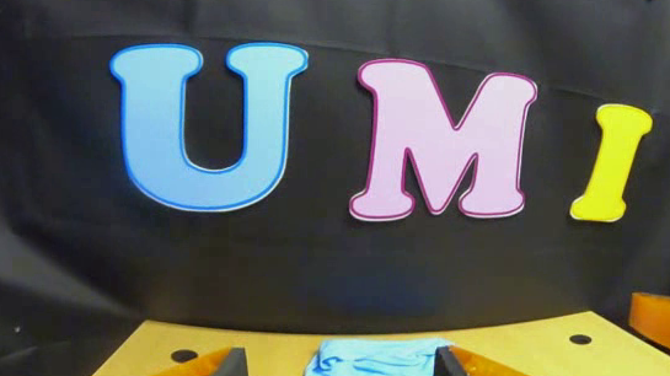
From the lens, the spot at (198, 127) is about 62.1 cm away.
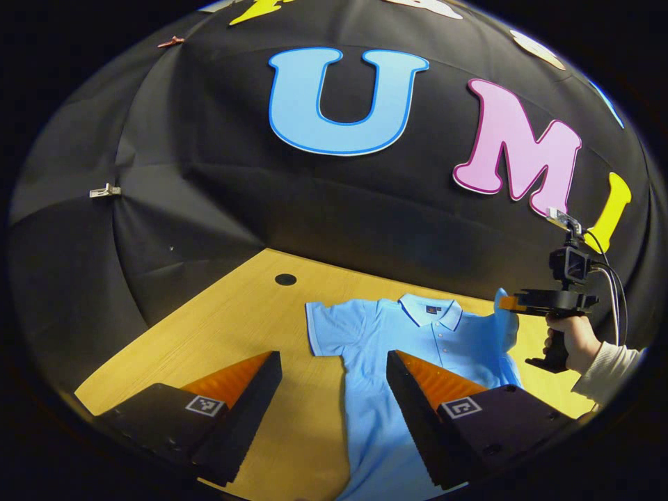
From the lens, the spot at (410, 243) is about 49.7 cm away.
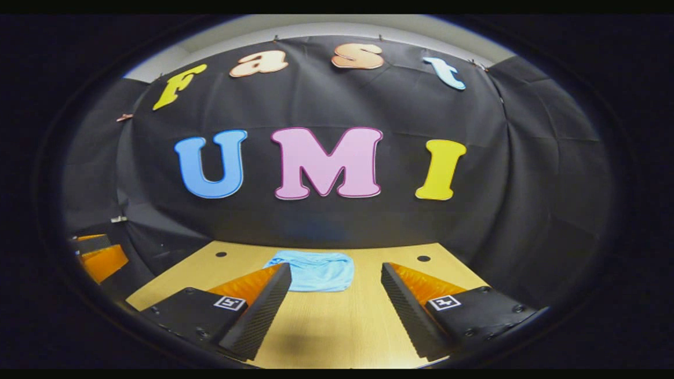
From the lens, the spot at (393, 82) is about 44.6 cm away.
